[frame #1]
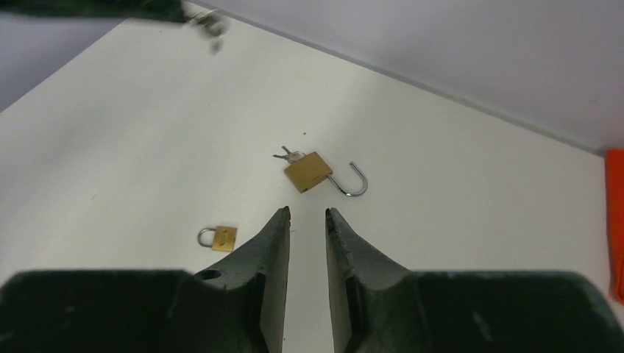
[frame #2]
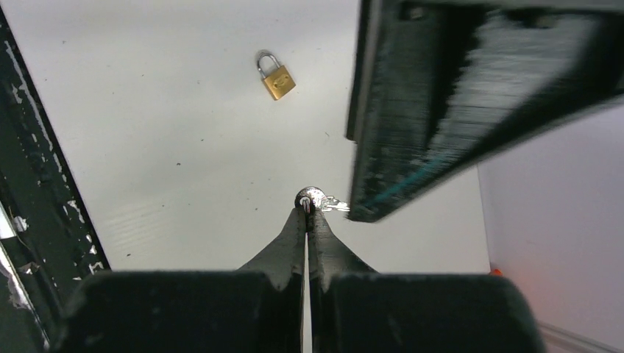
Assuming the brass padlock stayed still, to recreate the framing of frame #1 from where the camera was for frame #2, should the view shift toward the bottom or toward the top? Toward the top.
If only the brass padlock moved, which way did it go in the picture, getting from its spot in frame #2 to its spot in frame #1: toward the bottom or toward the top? Toward the bottom.
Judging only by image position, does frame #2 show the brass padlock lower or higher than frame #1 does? Higher.
